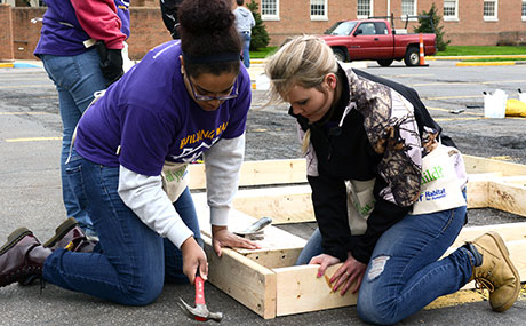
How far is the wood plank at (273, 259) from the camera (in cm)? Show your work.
Edges: (245, 255), (302, 250)
Actual size ~ 30.0 cm
Size in pixels = sqrt((302 - 245)**2 + (255 - 250)**2) = 57 px
Focal length ~ 740 px
Depth = focal length * actual size / size in pixels = 740 * 30.0 / 57 = 389.5 cm
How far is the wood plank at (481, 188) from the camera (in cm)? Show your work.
Edges: (468, 177), (502, 177)
Actual size ~ 26.2 cm
Size in pixels = 502 - 468 = 34 px
Depth = focal length * actual size / size in pixels = 740 * 26.2 / 34 = 570.2 cm
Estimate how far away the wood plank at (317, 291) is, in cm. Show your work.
Edges: (275, 305), (357, 294)
Actual size ~ 38.0 cm
Size in pixels = sqrt((357 - 275)**2 + (305 - 294)**2) = 83 px
Depth = focal length * actual size / size in pixels = 740 * 38.0 / 83 = 338.8 cm
